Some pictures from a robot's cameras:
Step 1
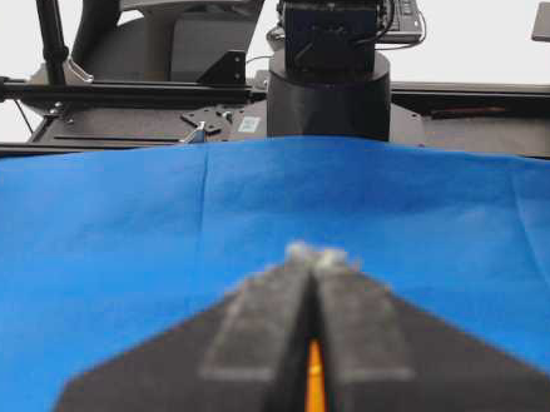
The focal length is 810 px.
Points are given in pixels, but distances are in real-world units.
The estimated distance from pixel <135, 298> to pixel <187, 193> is 151 mm.
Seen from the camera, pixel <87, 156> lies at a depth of 818 mm.
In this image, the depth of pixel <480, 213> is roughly 725 mm.
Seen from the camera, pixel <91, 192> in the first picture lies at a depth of 767 mm.
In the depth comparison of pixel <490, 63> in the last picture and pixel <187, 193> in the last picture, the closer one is pixel <187, 193> in the last picture.
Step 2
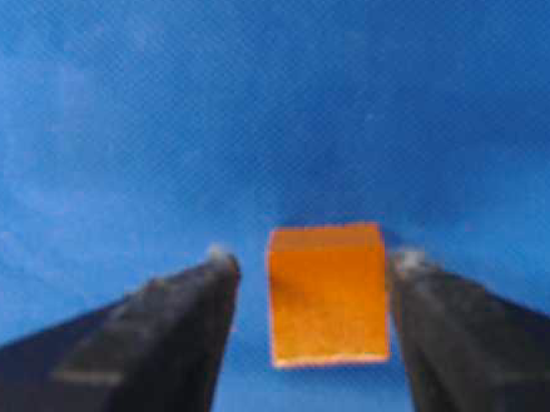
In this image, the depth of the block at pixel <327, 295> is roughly 171 mm.
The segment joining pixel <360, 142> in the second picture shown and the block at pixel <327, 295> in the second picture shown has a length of 39 mm.
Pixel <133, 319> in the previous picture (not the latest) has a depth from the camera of 609 mm.
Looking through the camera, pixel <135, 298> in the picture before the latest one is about 631 mm away.
